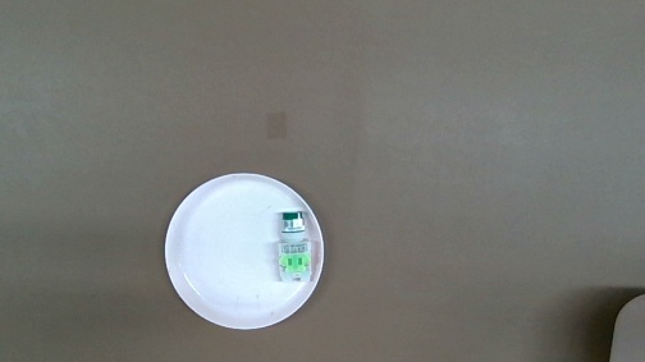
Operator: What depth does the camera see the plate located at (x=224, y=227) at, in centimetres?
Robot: Approximately 59.3 cm.
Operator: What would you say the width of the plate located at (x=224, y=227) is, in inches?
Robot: Approximately 7.3 in.
